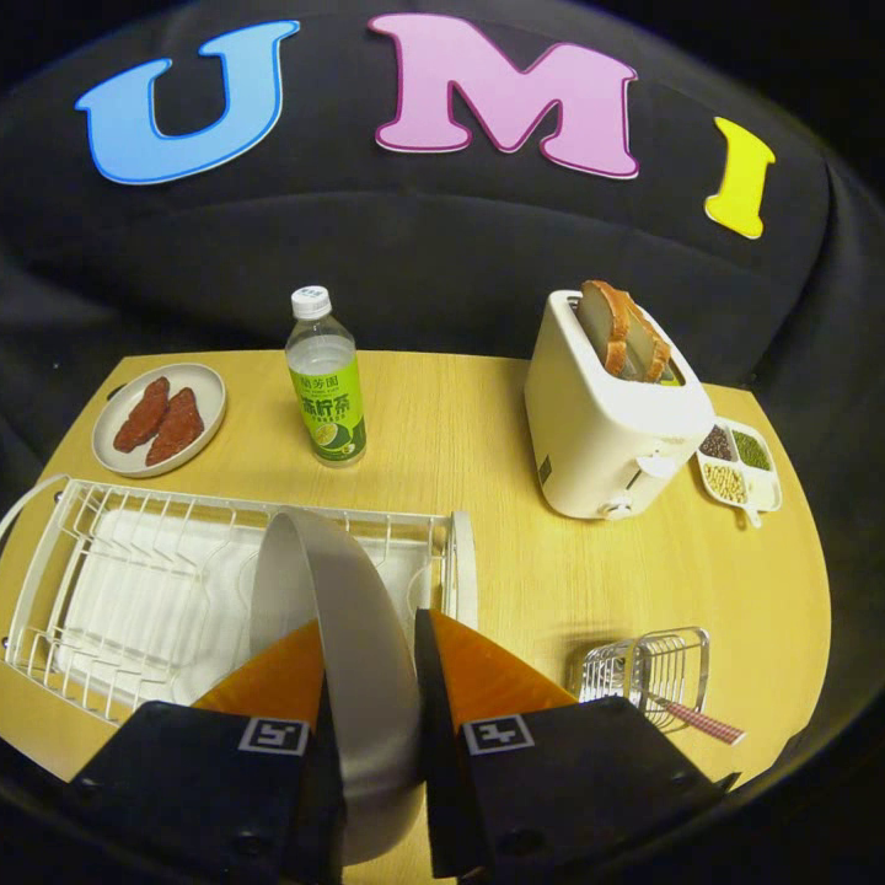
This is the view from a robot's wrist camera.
Query: Seen from the camera, in which direction would pushing the toaster sideways first bring it nearer to the bottle at (326,381): right or left?
Result: left
Query: To group a napkin with the toaster, which side of the photo, right or left, should it be placed on?
Result: right
